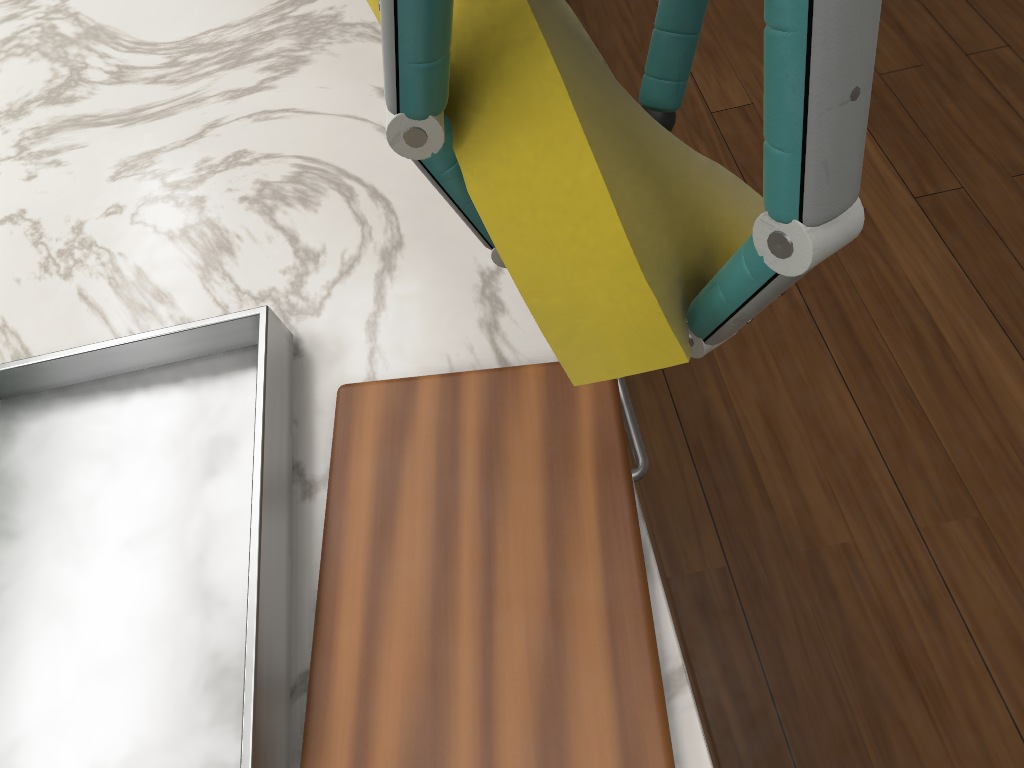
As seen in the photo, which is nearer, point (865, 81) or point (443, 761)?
point (865, 81)

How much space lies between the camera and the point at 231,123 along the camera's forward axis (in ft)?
2.179

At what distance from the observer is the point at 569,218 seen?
0.138m

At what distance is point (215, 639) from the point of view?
401 mm

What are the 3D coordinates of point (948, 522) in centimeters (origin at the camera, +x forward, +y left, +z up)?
(121.6, -88.8, -28.2)

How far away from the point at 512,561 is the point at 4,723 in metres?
0.351

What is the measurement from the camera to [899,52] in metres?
1.849

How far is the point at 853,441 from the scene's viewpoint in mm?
1316

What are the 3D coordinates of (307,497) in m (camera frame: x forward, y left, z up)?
(0.447, 0.153, -0.085)

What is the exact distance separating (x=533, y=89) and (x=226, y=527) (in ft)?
1.338

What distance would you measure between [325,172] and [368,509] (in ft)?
1.206

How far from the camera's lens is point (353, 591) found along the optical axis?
396 mm

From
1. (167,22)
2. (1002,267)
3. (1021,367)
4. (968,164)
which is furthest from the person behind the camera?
(968,164)

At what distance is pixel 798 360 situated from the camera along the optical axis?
55.95 inches

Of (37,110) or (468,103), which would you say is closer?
(468,103)

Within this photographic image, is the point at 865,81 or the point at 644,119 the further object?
the point at 644,119

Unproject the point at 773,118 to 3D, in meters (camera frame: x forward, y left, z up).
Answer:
(0.100, -0.044, 0.044)

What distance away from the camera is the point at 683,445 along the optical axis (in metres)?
1.362

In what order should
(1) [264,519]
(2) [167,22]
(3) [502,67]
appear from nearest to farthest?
1. (3) [502,67]
2. (1) [264,519]
3. (2) [167,22]

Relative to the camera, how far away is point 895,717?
1.078 metres

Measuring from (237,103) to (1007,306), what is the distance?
1664 millimetres

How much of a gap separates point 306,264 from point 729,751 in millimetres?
1111

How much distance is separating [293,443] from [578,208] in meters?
0.392
